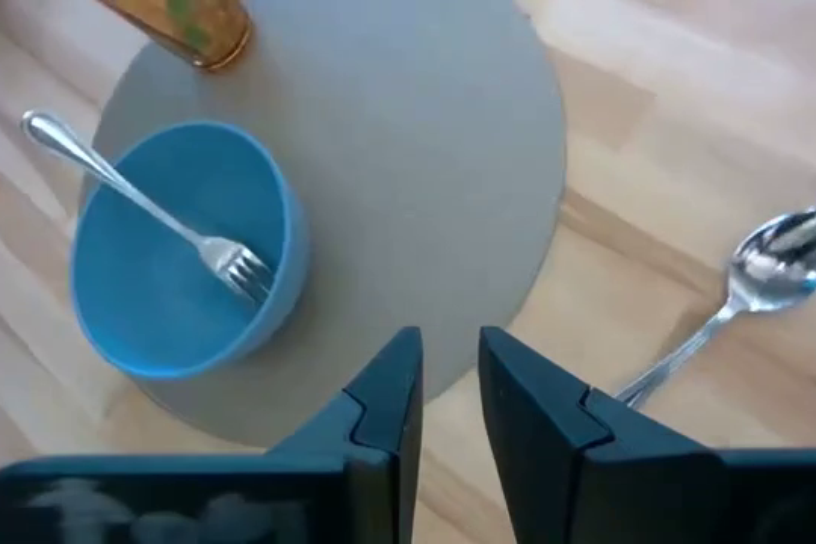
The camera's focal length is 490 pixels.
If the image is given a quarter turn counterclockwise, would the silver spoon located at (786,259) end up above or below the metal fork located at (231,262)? above
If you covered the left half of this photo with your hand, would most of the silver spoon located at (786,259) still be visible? yes
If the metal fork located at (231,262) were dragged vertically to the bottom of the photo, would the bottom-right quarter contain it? no
